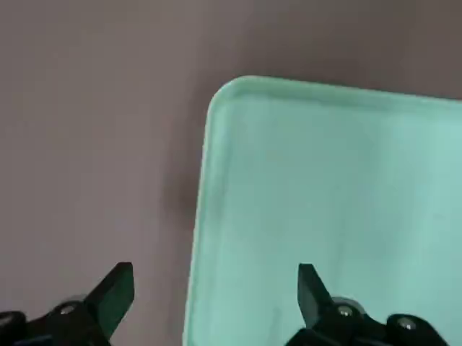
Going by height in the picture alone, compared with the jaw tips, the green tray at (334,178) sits higher.
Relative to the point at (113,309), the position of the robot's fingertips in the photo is higher.
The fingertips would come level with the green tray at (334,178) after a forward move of 9.0 cm.
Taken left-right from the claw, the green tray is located 9.4 cm to the right.
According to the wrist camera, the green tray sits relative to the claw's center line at 3.9 cm up.
